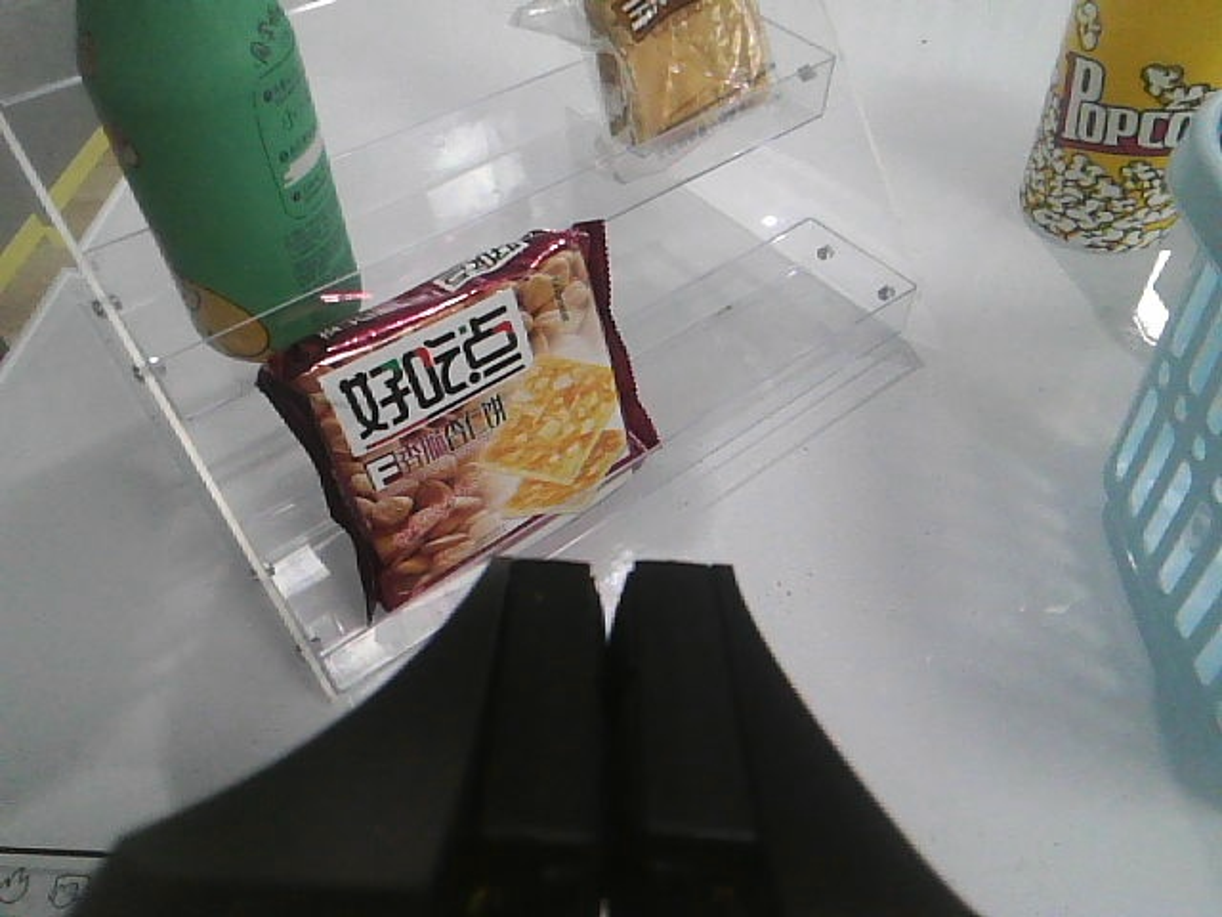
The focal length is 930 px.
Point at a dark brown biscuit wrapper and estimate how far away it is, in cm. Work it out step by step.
Position in the image: (470, 411)
Edge pixels: (323, 487), (622, 342)
Size in the image = √((622 − 323)² + (487 − 342)²) = 332 px
Physical size ≈ 13.8 cm
Distance = focal length × physical size ÷ size in the image = 930 × 13.8 ÷ 332 = 38.7 cm
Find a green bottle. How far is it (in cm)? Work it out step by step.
Position in the image: (220, 165)
Edge pixels: (133, 191), (321, 140)
Size in the image = √((321 − 133)² + (191 − 140)²) = 195 px
Physical size ≈ 6.2 cm
Distance = focal length × physical size ÷ size in the image = 930 × 6.2 ÷ 195 = 29.6 cm
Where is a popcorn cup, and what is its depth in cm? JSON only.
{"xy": [1116, 117], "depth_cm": 49.4}
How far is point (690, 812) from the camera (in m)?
0.07
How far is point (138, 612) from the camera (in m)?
0.41
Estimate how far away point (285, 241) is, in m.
0.33
